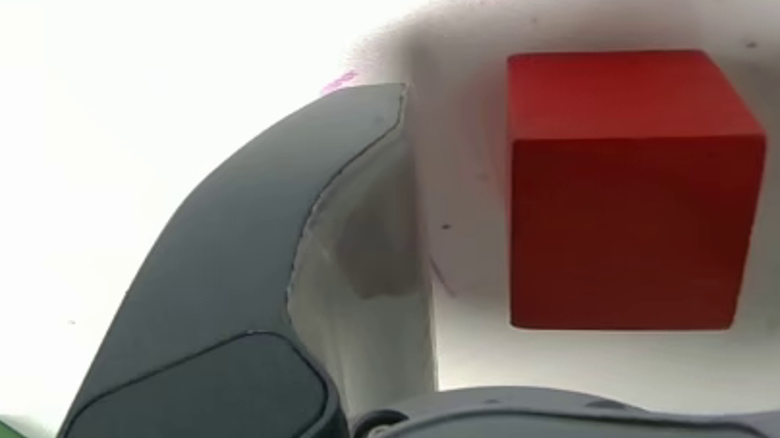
### The red cube at (632, 190) — how wide is it in reality?
(A) 8cm
(B) 4cm
(C) 6cm
(B) 4cm

### So how far away from us is the red cube at (632, 190) in this picture?
(A) 3cm
(B) 2cm
(C) 6cm
(D) 12cm
(D) 12cm

